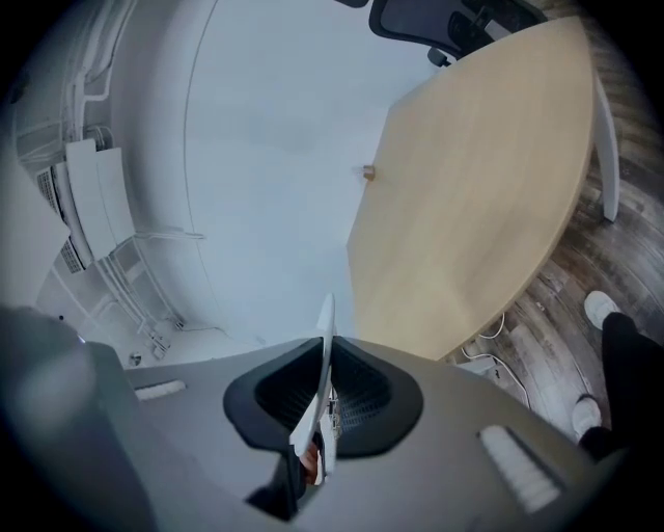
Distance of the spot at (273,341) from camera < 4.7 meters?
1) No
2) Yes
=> 2)
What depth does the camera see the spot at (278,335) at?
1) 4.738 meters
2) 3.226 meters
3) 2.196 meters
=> 3)
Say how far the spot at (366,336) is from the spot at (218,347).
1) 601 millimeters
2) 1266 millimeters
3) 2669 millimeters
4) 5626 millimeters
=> 3)
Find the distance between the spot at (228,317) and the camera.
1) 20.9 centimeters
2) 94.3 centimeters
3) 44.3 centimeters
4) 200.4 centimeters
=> 4)
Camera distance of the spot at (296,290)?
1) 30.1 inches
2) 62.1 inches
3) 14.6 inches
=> 2)
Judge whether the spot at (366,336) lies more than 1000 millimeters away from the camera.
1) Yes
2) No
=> 2)
